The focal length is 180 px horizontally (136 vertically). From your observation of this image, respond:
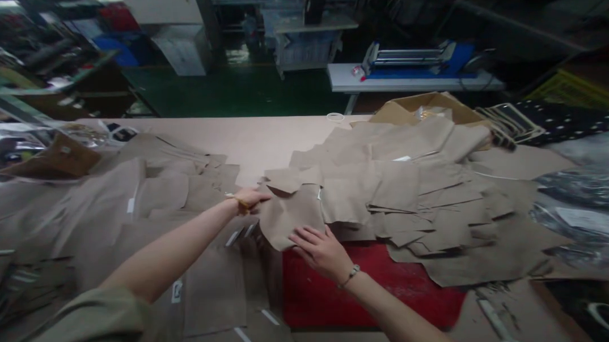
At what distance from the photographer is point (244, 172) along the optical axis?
2.289 feet

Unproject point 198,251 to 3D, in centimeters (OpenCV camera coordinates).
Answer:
(-18.5, 18.8, 27.7)

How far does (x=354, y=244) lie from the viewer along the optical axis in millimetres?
520

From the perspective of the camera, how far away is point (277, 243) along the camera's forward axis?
35.5cm

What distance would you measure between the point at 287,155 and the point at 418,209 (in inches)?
21.01

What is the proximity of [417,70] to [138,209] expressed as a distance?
1.97 meters

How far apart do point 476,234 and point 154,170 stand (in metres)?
1.06

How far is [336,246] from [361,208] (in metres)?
0.18

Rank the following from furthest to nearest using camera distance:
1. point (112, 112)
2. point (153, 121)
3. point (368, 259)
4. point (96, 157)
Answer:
point (112, 112)
point (153, 121)
point (96, 157)
point (368, 259)

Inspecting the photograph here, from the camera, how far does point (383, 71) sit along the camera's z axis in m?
1.47

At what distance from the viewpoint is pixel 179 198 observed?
0.52 m

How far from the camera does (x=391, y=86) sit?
1.48 m

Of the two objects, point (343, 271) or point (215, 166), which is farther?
point (215, 166)

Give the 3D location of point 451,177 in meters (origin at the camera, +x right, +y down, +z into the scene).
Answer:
(0.469, 0.033, 0.653)

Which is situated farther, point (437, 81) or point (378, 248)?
point (437, 81)

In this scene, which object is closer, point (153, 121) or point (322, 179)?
point (322, 179)

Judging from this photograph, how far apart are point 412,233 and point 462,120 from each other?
28.11 inches

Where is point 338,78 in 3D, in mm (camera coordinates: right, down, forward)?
(236, -903, 1485)

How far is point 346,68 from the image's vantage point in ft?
5.18

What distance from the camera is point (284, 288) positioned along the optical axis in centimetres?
43.3

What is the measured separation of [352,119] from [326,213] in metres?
0.75

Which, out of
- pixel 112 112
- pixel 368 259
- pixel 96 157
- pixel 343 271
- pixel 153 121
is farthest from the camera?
pixel 112 112

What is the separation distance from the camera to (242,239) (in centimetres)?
50.0
